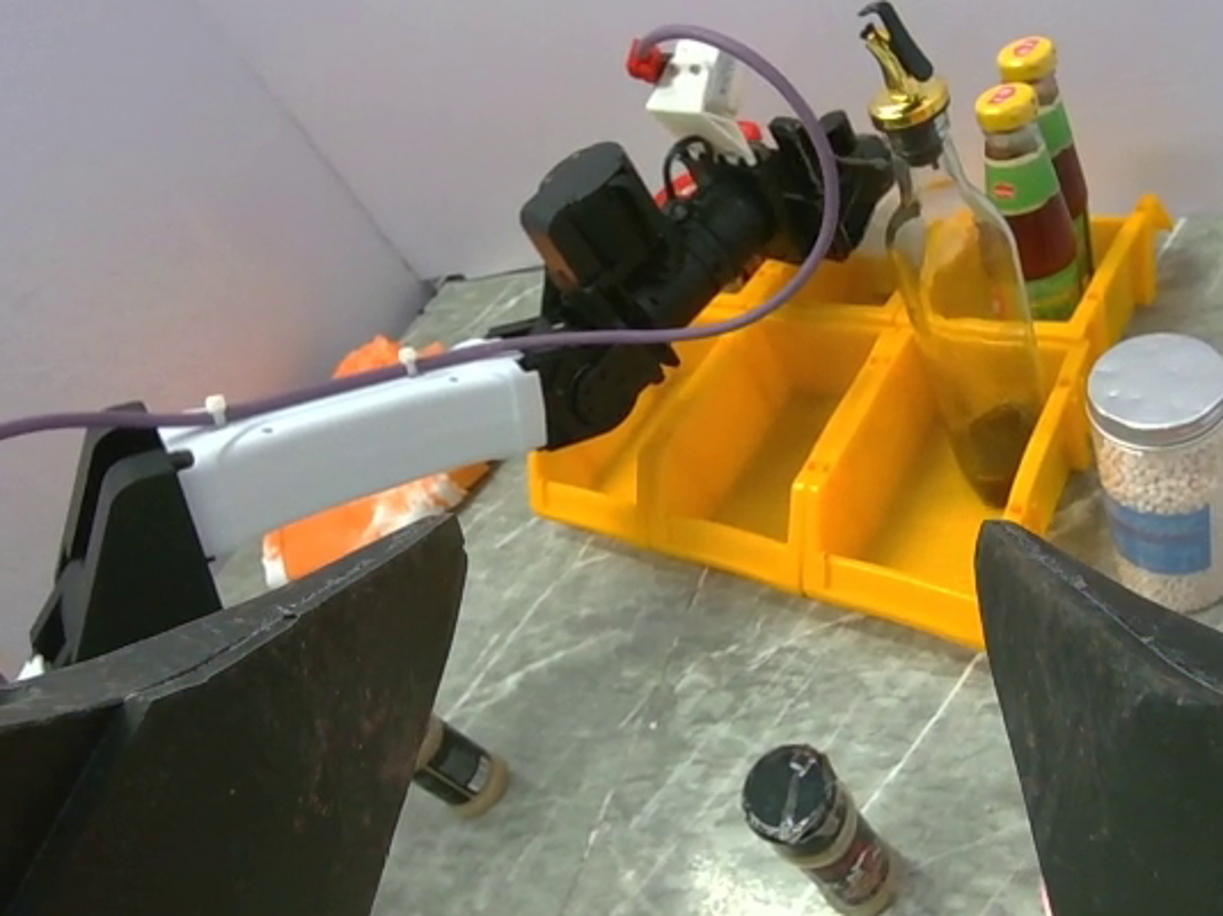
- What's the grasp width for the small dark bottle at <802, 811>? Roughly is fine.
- 0.04 meters
